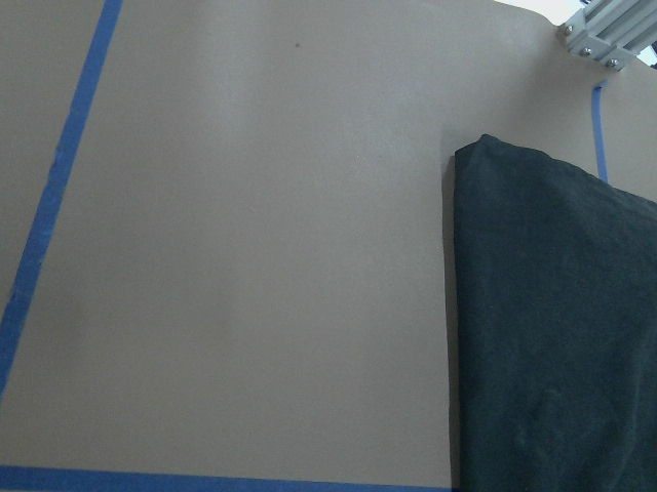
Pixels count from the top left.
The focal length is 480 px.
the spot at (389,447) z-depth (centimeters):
28
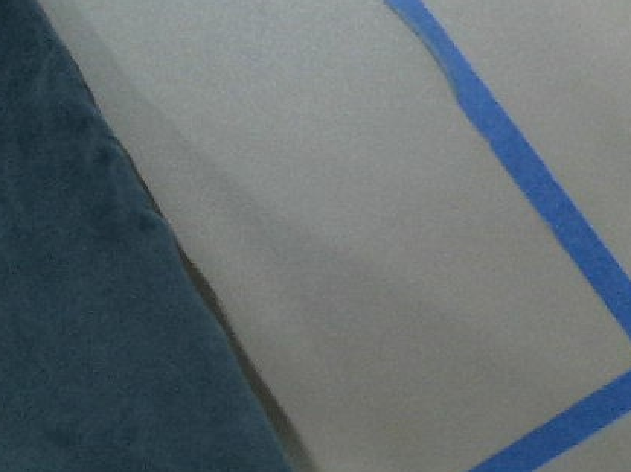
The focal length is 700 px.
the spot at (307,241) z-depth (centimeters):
23
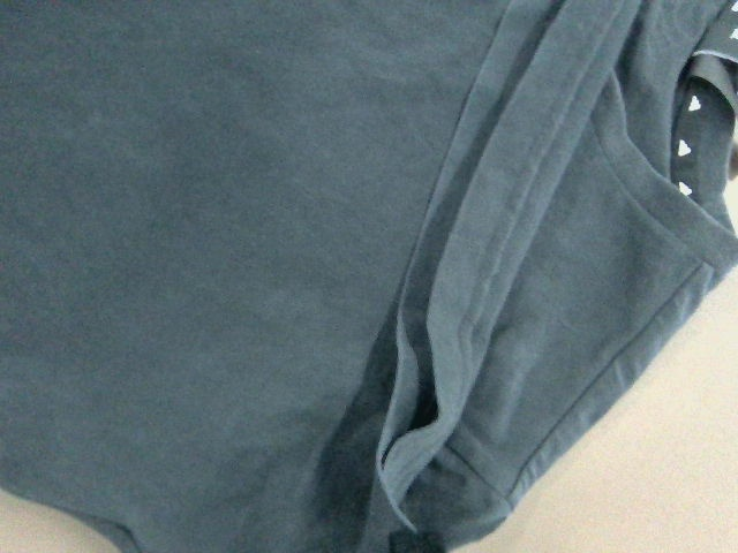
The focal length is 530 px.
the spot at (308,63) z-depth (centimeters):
20
